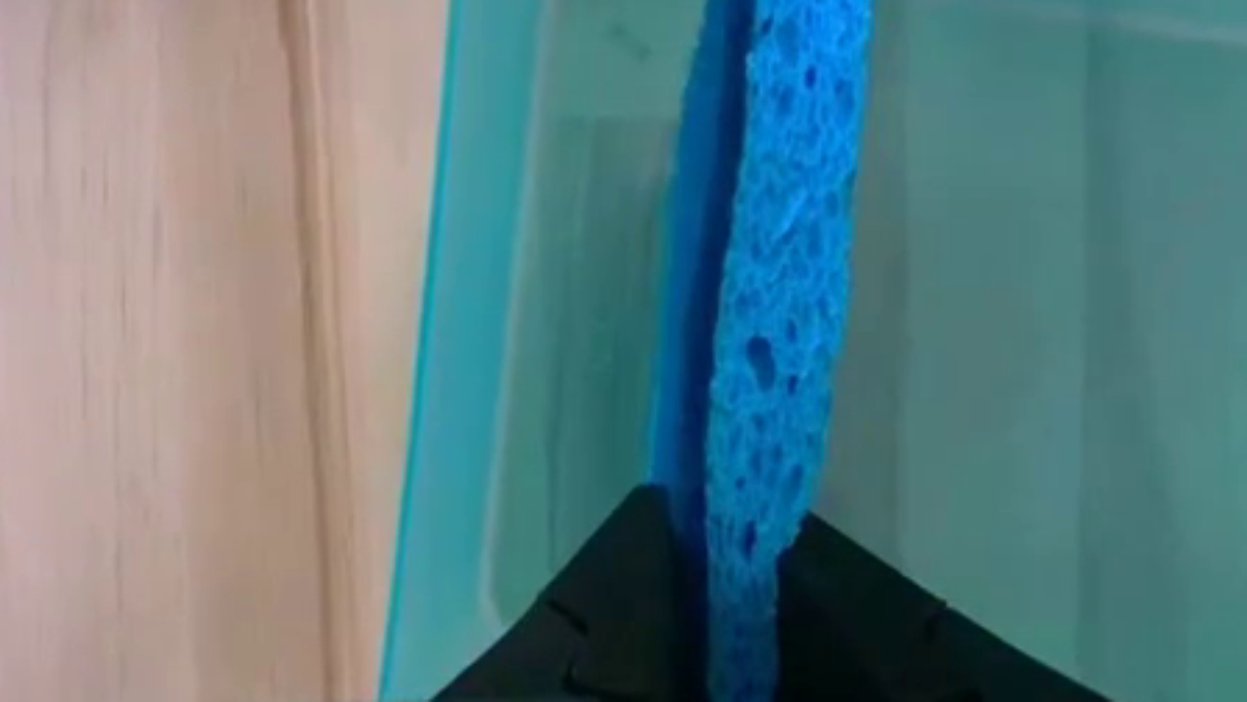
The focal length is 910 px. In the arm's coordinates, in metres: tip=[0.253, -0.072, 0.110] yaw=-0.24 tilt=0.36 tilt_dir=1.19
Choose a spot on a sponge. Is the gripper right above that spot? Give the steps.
Sponge: at (772, 282)
Going straight down, the gripper lands at: (663, 455)
Error right in the picture: about 0.002 m
Error up in the picture: about 0.028 m
Picture right, in the arm's axes = (cos(yaw), sin(yaw)) = (cos(-0.24), sin(-0.24)) = (0.971, -0.238)
Picture up, in the arm's axes = (-sin(yaw), cos(yaw)) = (0.238, 0.971)
Move = error right * picture right + error up * picture up = 0.002 * (0.971, -0.238) + 0.028 * (0.238, 0.971) = (0.009, 0.027) m
Goal = tip + move = (0.253, -0.072) + (0.009, 0.027) = (0.262, -0.045) m
Distance to move = sqrt(0.009^2 + 0.027^2) = 0.028 m
Lined up (within 0.02 m)? 0.028 >= 0.02, so no
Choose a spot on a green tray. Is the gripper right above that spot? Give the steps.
Green tray: at (1192, 366)
Going straight down, the gripper lands at: (663, 455)
Error right in the picture: about 0.131 m
Error up in the picture: about 0.021 m
Picture right, in the arm's axes = (cos(yaw), sin(yaw)) = (cos(-0.24), sin(-0.24)) = (0.971, -0.238)
Picture up, in the arm's axes = (-sin(yaw), cos(yaw)) = (0.238, 0.971)
Move = error right * picture right + error up * picture up = 0.131 * (0.971, -0.238) + 0.021 * (0.238, 0.971) = (0.132, -0.011) m
Goal = tip + move = (0.253, -0.072) + (0.132, -0.011) = (0.385, -0.083) m
Distance to move = sqrt(0.132^2 + (-0.011)^2) = 0.132 m
Lined up (within 0.02 m)? 0.132 >= 0.02, so no
